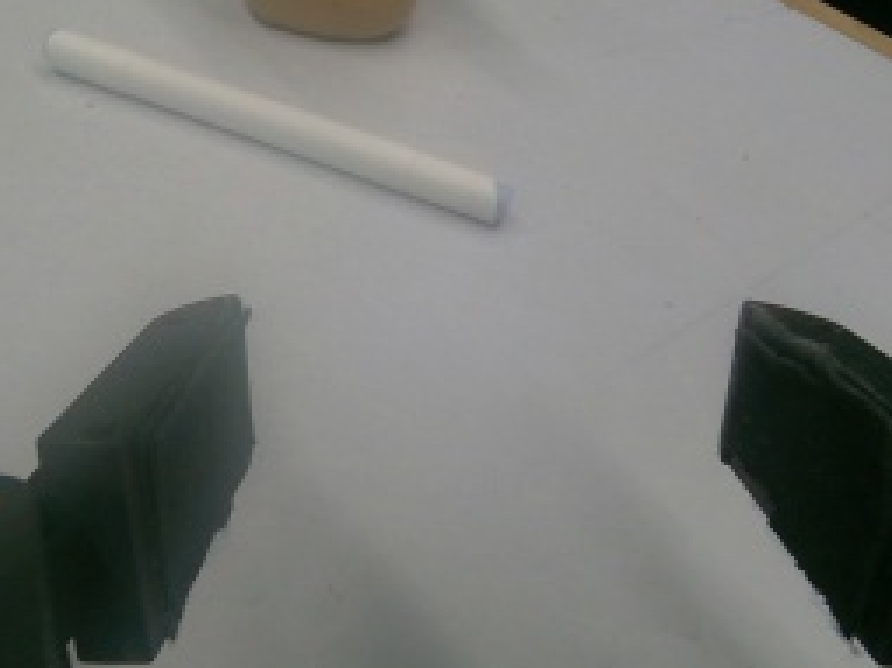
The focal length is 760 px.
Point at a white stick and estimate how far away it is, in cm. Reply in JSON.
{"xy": [330, 145], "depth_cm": 21.5}
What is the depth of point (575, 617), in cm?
14.1
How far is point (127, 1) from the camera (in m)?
0.27
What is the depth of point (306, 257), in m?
0.19
